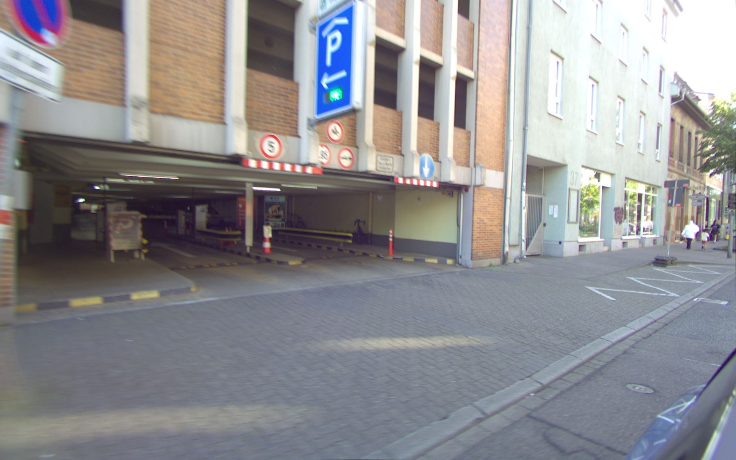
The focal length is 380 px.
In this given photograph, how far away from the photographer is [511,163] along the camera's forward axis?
10861 mm

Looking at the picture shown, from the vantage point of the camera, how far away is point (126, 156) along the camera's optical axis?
701 centimetres

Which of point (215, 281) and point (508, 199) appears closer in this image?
point (215, 281)

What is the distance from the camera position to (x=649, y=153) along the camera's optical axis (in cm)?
1932

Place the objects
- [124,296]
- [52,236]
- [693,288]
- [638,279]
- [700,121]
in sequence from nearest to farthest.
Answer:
[124,296] < [693,288] < [638,279] < [52,236] < [700,121]

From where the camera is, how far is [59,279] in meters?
6.08

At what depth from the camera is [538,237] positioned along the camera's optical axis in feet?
44.5

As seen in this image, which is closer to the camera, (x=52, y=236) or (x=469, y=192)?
(x=469, y=192)

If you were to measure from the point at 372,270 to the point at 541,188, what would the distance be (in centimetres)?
874

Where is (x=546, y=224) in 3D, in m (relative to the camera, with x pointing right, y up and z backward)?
(6.70, 0.04, -13.90)

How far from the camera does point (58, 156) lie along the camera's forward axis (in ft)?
28.4

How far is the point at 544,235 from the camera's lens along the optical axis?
13.8 metres

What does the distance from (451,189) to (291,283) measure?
6.14m

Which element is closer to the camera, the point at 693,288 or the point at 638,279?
the point at 693,288

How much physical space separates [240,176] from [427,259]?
5997 millimetres

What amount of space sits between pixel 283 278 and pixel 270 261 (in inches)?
97.7

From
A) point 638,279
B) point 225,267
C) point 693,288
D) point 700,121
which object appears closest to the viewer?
point 225,267

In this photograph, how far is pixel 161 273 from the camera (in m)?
6.84

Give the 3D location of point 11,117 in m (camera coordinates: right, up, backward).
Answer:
(-3.90, 1.16, -4.22)

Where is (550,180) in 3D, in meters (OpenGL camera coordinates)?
(6.81, 1.58, -13.86)

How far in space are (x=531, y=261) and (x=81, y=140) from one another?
434 inches

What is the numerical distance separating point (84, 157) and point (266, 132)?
452cm

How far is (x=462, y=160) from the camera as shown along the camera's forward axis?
9.85m
